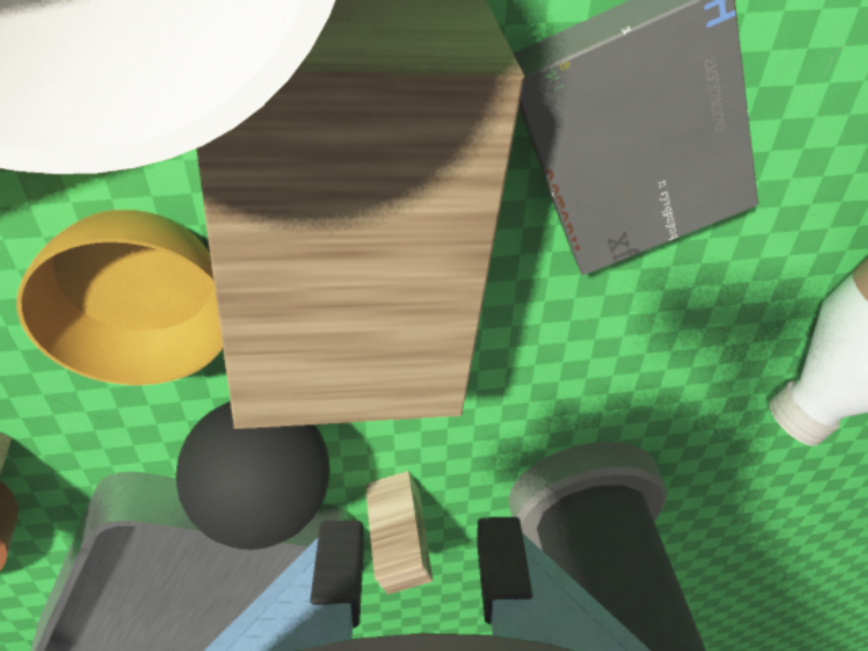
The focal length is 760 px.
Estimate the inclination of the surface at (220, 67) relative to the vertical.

1 degree

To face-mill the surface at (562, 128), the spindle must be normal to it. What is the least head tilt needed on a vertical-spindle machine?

0 degrees

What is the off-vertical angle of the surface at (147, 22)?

2 degrees

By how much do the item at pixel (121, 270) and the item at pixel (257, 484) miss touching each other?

2.9 cm

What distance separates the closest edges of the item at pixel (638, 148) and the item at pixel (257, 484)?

13.3 cm

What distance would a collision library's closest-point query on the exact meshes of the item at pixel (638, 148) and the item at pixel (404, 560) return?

16.1 cm

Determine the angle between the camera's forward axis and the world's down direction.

45 degrees

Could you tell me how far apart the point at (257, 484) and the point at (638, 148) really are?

19.5 cm

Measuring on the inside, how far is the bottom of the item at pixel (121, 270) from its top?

2.4 cm

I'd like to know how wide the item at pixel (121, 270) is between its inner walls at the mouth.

6.9 cm

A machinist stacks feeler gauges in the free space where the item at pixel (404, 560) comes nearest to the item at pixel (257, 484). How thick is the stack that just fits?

5.0 cm

